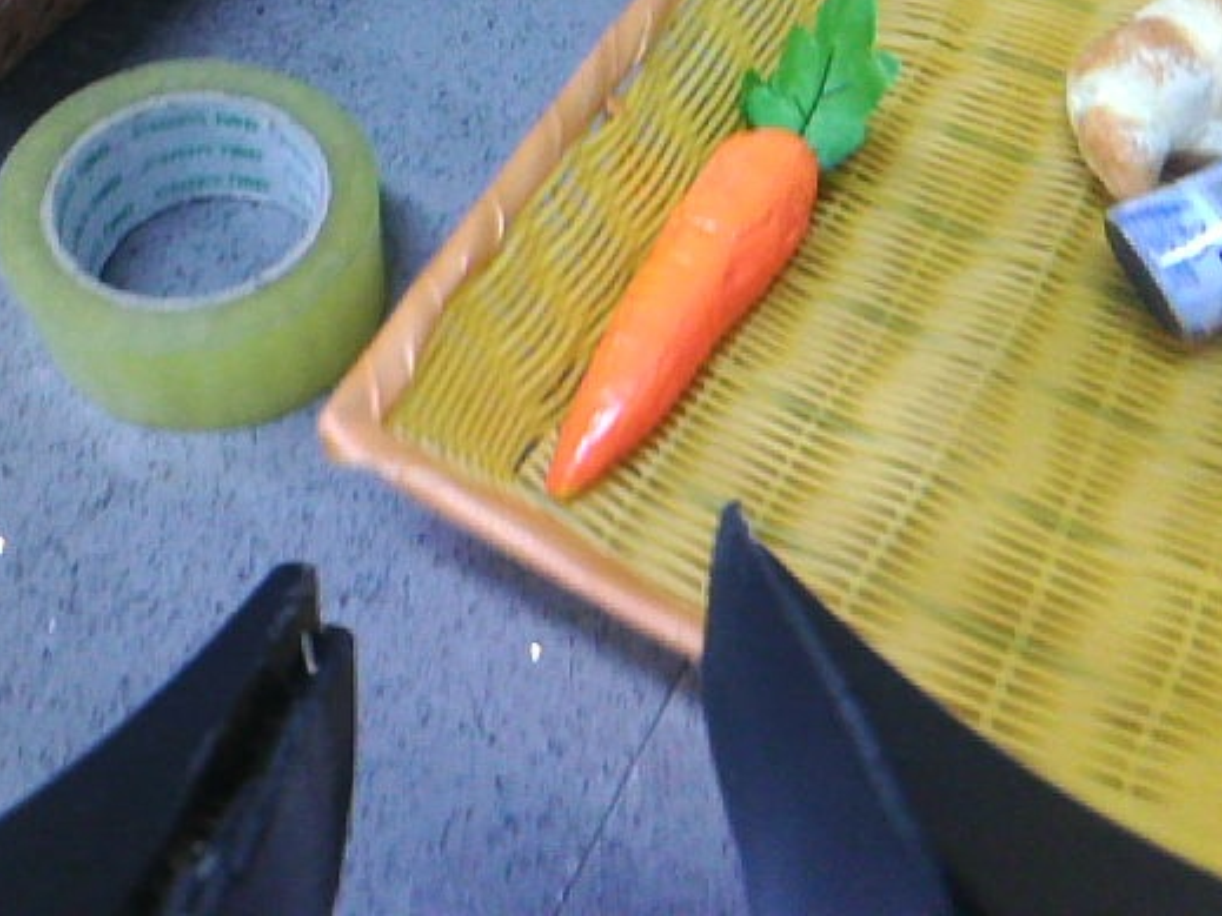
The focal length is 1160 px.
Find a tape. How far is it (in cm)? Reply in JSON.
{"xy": [158, 137], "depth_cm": 37.0}
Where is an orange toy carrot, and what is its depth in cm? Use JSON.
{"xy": [733, 231], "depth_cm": 34.3}
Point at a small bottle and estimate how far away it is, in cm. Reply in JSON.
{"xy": [1183, 239], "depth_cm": 33.9}
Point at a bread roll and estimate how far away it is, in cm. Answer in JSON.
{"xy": [1161, 90], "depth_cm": 37.5}
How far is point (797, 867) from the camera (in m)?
0.086
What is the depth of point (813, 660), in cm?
8.8
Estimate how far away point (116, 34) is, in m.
0.440
